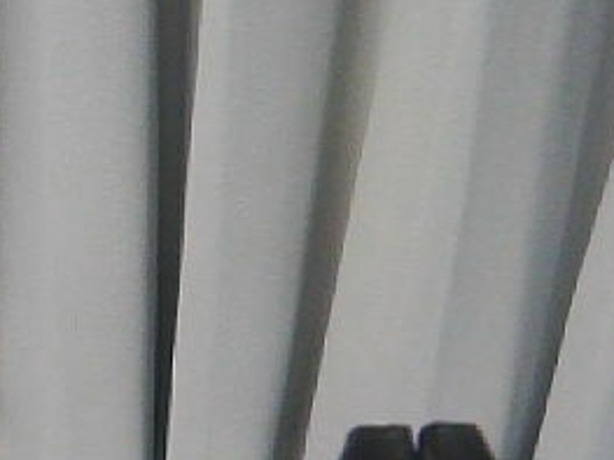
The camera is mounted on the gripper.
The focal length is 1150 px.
Query: please estimate depth for the curtain at (374, 47)
A. 59 centimetres
B. 37 centimetres
C. 146 centimetres
D. 93 centimetres
Result: A. 59 centimetres
Query: What's the distance between the point at (57, 141) and the point at (290, 215)?
A. 6 centimetres
B. 9 centimetres
C. 19 centimetres
D. 13 centimetres
Result: D. 13 centimetres
Query: What's the spatial distance between the curtain at (374, 47) and the point at (236, 442)?
A. 24 centimetres
B. 12 centimetres
Result: A. 24 centimetres
Query: Find the distance between the point at (236, 442) and the camera.
A. 67 centimetres
B. 31 centimetres
C. 309 centimetres
D. 143 centimetres
Result: A. 67 centimetres
Query: Give the depth of the point at (290, 215) relative to the camera.
A. 135 centimetres
B. 62 centimetres
C. 636 centimetres
D. 293 centimetres
Result: B. 62 centimetres
Query: What is the true 3D distance from the point at (180, 115) to the point at (134, 332)?
A. 7 centimetres
B. 13 centimetres
Result: B. 13 centimetres
Query: depth of the point at (57, 141)
A. 63 centimetres
B. 113 centimetres
Result: A. 63 centimetres
